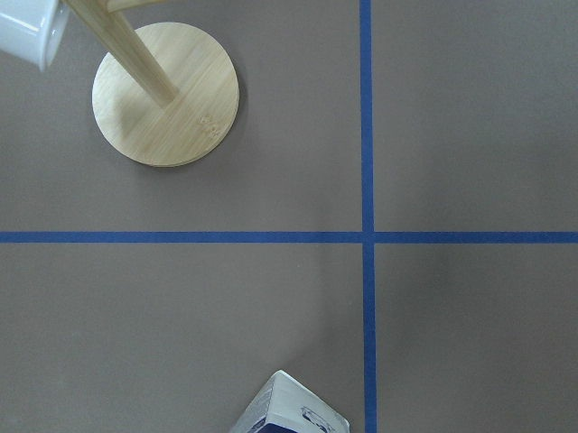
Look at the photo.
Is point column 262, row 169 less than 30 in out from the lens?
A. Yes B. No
A
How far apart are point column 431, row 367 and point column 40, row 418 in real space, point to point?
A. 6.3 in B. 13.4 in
B
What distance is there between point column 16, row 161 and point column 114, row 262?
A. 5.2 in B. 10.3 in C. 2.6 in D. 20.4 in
A
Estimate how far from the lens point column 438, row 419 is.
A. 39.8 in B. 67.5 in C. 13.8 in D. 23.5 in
C
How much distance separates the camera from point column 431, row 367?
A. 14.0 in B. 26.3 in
A
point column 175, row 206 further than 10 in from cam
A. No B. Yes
B
